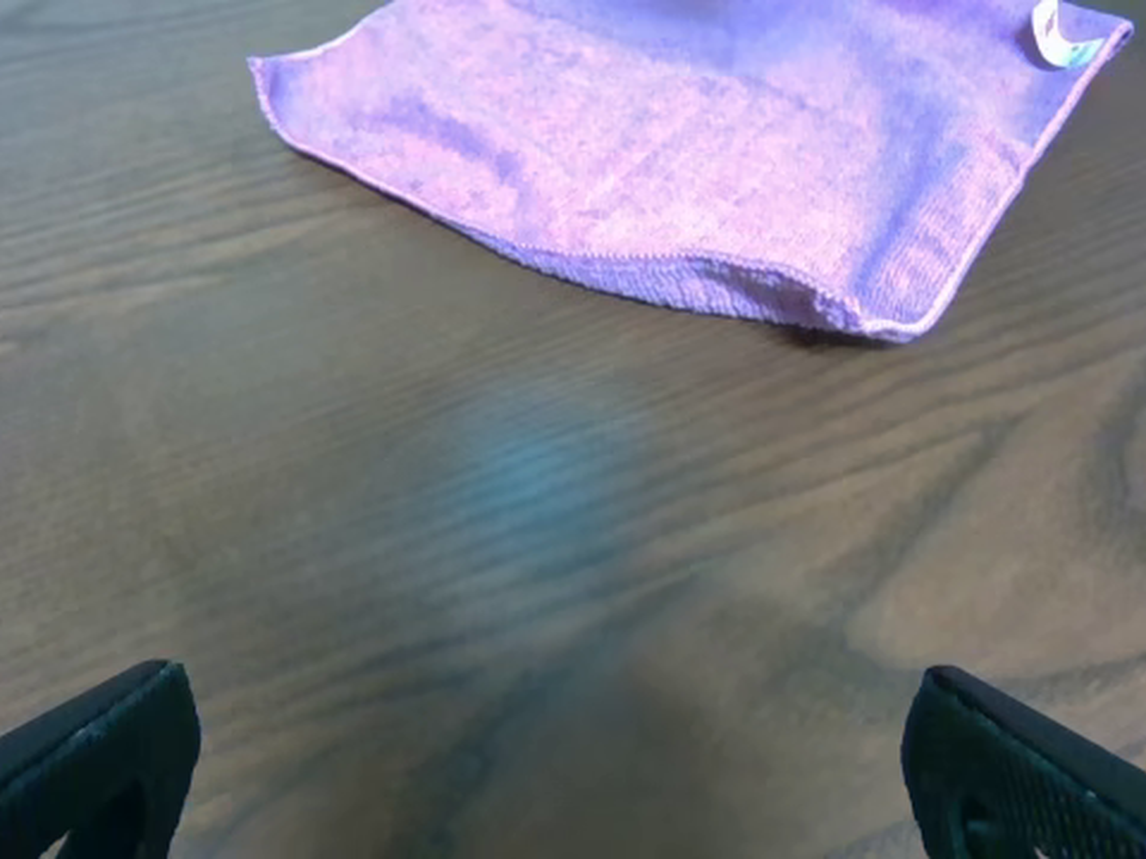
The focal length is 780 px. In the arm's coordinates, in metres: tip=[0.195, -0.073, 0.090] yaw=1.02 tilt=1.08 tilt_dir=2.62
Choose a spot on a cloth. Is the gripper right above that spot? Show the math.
Cloth: pixel (753, 158)
Going straight down, the gripper lands at: (559, 833)
Offset right in the image ≈ 0.074 m
Offset up in the image ≈ 0.232 m
Image right, in the arm's axes = (cos(yaw), sin(yaw)) = (cos(1.02), sin(1.02)) = (0.523, 0.852)
Image up, in the arm's axes = (-sin(yaw), cos(yaw)) = (-0.852, 0.523)
Move = offset right · image right + offset up · image up = 0.074 · (0.523, 0.852) + 0.232 · (-0.852, 0.523) = (-0.159, 0.184) m
Target = tip + move = (0.195, -0.073) + (-0.159, 0.184) = (0.036, 0.111) m
Distance to move = √((-0.159)² + 0.184²) = 0.243 m
Lined up (within 0.02 m)? 0.243 ≥ 0.02, so no
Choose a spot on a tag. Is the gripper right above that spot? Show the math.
Tag: pixel (1066, 51)
Going straight down, the gripper lands at: (559, 833)
Offset right in the image ≈ 0.216 m
Offset up in the image ≈ 0.297 m
Image right, in the arm's axes = (cos(yaw), sin(yaw)) = (cos(1.02), sin(1.02)) = (0.523, 0.852)
Image up, in the arm's axes = (-sin(yaw), cos(yaw)) = (-0.852, 0.523)
Move = offset right · image right + offset up · image up = 0.216 · (0.523, 0.852) + 0.297 · (-0.852, 0.523) = (-0.140, 0.339) m
Target = tip + move = (0.195, -0.073) + (-0.140, 0.339) = (0.055, 0.266) m
Distance to move = √((-0.140)² + 0.339²) = 0.367 m
Lined up (within 0.02 m)? 0.367 ≥ 0.02, so no
